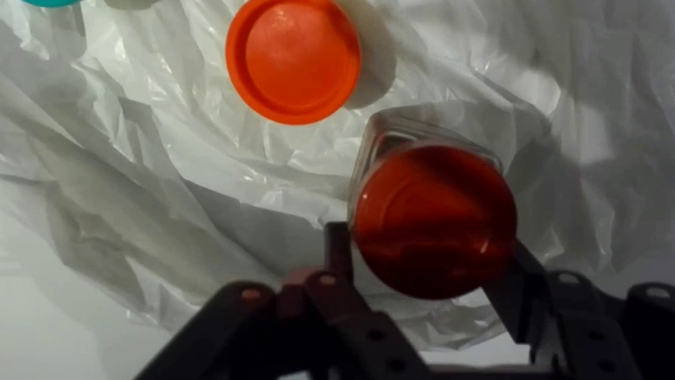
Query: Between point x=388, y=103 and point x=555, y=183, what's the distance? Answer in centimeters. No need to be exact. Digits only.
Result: 8
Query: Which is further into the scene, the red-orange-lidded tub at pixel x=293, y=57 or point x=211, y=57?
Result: point x=211, y=57
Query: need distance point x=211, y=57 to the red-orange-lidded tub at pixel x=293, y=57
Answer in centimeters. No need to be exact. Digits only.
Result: 7
